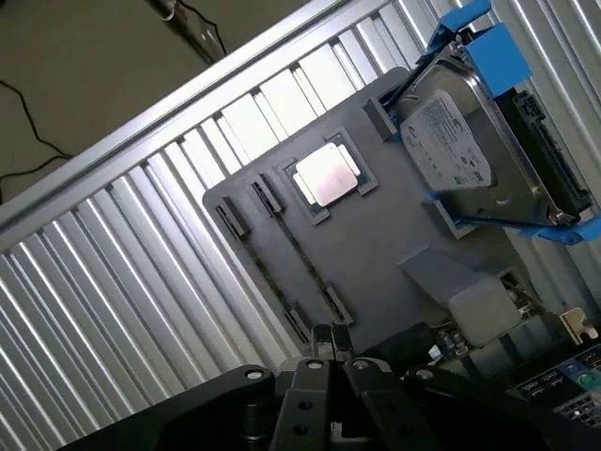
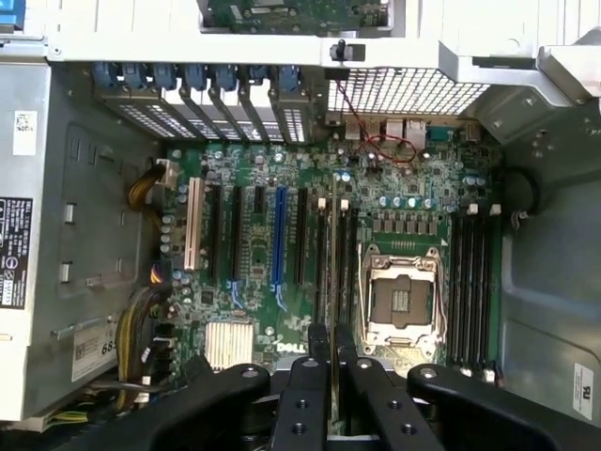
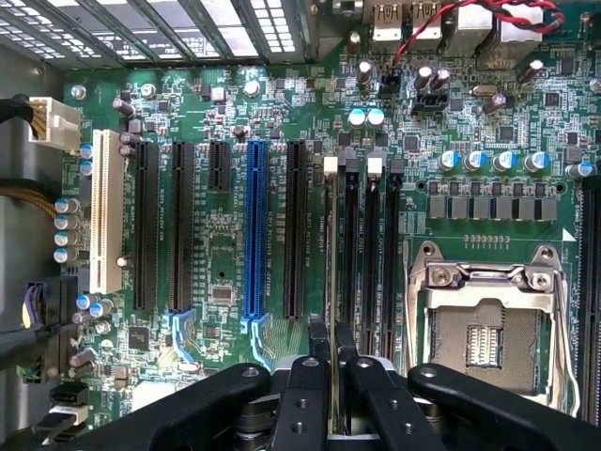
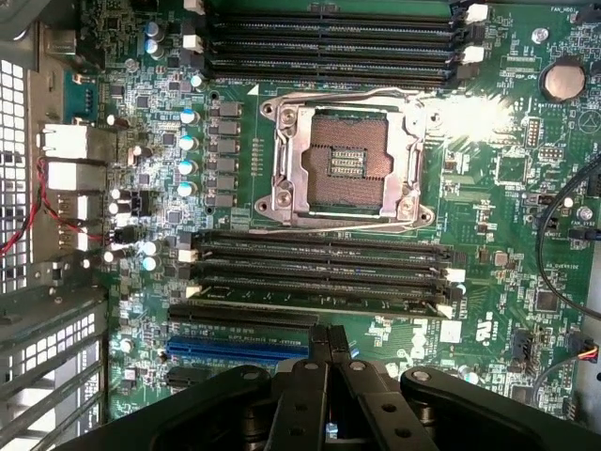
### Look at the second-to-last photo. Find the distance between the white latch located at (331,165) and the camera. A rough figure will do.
The depth is 176 millimeters.

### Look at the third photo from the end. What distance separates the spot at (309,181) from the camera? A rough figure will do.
The camera is 353 millimeters from the spot at (309,181).

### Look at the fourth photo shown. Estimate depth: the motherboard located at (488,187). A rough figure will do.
207 millimeters, roughly.

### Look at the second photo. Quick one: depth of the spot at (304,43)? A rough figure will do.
Around 205 millimeters.

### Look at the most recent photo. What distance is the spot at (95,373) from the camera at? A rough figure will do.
Around 224 millimeters.

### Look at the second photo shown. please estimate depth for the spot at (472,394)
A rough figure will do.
I'd say 91 millimeters.

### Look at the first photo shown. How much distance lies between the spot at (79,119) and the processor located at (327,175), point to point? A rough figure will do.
Roughly 1158 millimeters in a straight line.

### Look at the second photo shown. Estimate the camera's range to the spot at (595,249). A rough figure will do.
222 millimeters from the camera.

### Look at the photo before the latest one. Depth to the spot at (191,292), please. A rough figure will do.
Maybe 200 millimeters.

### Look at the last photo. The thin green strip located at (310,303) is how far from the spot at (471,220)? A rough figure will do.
Looks like 102 millimeters.

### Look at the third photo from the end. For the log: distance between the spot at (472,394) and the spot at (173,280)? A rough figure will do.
Around 307 millimeters, point to point.

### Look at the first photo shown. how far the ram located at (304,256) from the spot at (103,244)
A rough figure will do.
Looks like 191 millimeters.

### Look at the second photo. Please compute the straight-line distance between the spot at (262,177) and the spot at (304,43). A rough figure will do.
approx 165 millimeters

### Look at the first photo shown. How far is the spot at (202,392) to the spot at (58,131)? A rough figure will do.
Roughly 1355 millimeters in a straight line.

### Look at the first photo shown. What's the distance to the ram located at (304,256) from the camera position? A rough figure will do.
The ram located at (304,256) sits about 321 millimeters away.

